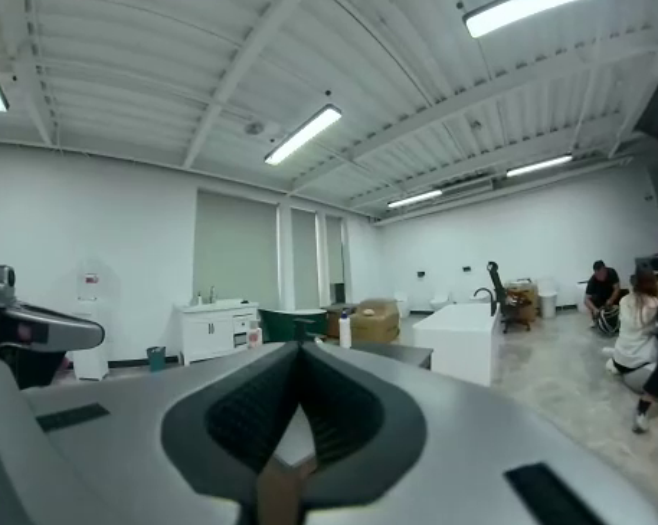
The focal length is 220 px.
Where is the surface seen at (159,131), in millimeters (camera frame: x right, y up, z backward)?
(-1971, 1510, -1817)

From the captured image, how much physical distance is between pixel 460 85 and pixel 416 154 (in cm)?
141.0

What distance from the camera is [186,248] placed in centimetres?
257.9

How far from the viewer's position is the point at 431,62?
1.384m

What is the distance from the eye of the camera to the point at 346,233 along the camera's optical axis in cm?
503.1

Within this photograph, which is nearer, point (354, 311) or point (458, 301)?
point (354, 311)

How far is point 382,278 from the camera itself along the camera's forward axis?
18.203 ft

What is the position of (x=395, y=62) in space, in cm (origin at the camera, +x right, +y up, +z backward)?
(61.9, 168.8, -140.2)

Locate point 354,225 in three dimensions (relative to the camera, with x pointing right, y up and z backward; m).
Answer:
(0.638, 0.904, -5.237)

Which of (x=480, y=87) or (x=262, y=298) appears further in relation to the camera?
(x=262, y=298)

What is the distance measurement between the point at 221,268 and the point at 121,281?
53.36 inches

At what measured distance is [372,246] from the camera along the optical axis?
5.576m

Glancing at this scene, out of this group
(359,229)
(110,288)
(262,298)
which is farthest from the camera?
(359,229)

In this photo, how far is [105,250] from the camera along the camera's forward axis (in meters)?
1.818

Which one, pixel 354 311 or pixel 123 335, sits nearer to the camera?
pixel 123 335

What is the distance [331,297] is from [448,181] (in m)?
3.357

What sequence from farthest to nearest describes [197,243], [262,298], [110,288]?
[262,298] > [197,243] > [110,288]

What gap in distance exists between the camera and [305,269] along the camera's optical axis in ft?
13.939

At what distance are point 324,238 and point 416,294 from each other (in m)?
2.532

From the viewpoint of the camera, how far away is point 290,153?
2246 mm

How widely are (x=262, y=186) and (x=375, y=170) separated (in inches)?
76.04

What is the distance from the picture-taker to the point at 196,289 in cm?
266.6

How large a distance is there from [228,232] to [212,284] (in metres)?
0.831
